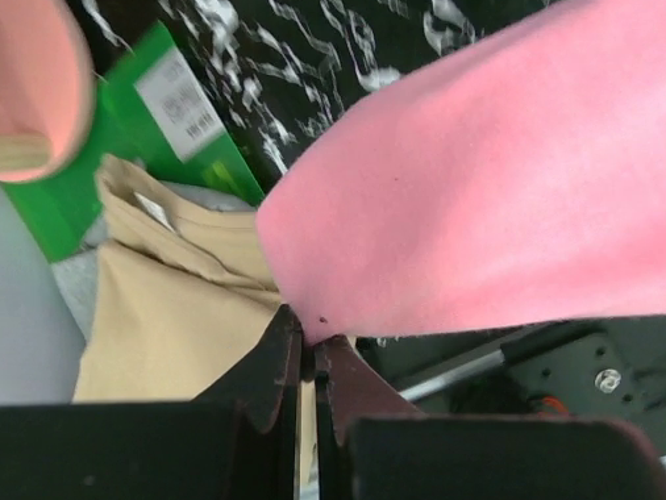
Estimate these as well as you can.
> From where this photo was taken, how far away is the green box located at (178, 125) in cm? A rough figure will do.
~40 centimetres
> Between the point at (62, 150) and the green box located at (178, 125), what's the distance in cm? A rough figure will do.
~11 centimetres
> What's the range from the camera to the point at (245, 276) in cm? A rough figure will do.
~38 centimetres
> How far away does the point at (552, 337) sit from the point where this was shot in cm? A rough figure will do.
~38 centimetres
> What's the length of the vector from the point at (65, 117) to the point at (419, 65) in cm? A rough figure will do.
~29 centimetres
